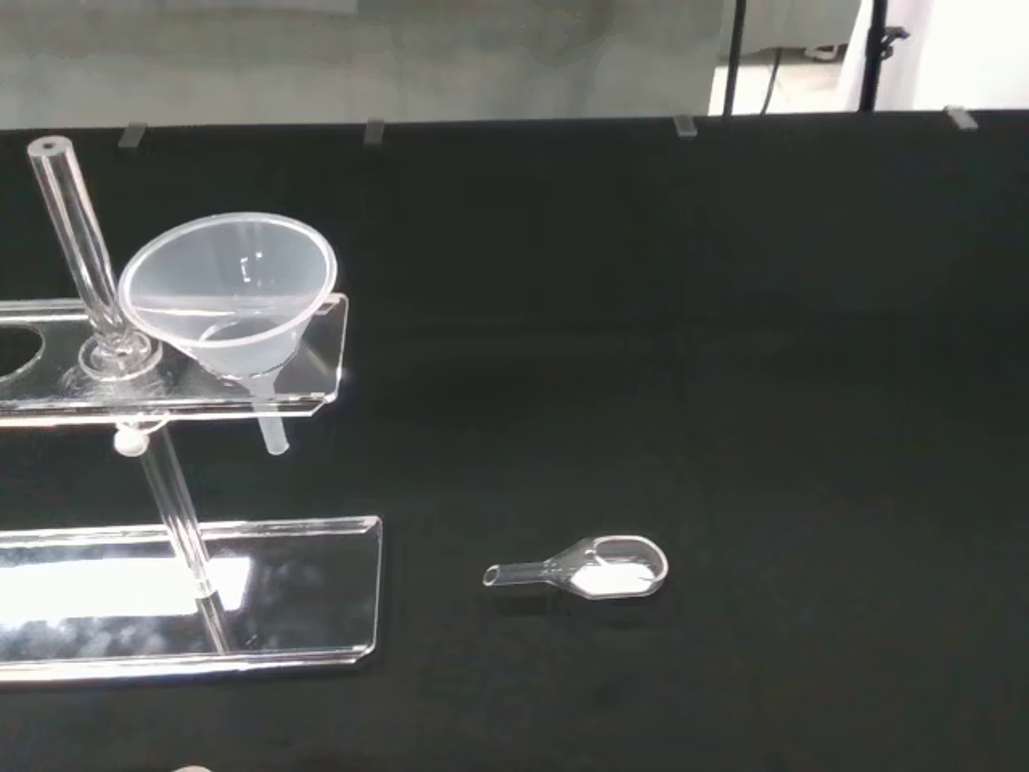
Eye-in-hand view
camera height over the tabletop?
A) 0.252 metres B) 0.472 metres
B
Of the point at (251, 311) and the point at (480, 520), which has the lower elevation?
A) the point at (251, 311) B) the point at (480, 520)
B
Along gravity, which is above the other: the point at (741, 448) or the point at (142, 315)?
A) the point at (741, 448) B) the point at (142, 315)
B
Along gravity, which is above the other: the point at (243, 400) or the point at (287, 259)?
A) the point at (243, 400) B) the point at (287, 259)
B
